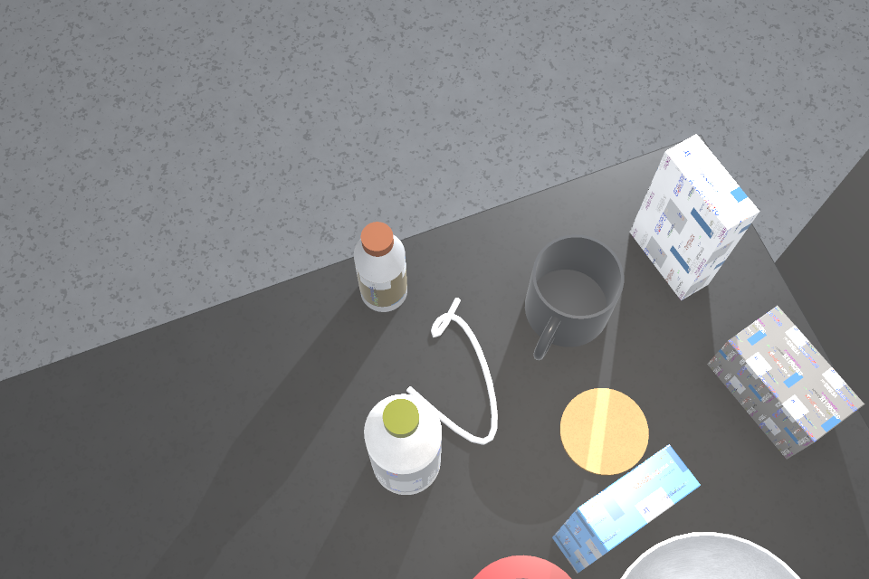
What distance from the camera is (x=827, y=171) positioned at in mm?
1944

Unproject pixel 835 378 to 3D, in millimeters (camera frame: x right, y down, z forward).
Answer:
(376, 83, 893)

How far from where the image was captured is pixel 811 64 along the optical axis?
2041mm

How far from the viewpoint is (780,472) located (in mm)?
935

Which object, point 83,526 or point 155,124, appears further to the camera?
point 155,124

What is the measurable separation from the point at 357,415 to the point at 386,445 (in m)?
0.16

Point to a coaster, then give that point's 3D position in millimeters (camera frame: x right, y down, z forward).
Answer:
(604, 431), at (168, 141, 946)

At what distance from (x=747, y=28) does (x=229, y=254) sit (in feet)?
3.97

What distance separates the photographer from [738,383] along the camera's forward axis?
938 millimetres

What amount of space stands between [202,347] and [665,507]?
493mm

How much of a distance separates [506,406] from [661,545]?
20.6 cm

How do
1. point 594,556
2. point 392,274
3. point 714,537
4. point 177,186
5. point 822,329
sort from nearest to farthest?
point 594,556, point 714,537, point 392,274, point 822,329, point 177,186

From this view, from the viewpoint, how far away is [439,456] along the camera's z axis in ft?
2.87

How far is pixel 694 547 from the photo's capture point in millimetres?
863

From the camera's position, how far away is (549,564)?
2.808 feet

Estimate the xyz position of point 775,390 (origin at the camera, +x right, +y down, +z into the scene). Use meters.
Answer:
(0.317, 0.094, 0.888)

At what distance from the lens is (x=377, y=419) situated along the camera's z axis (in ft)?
2.66

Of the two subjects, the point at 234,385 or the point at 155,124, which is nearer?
the point at 234,385
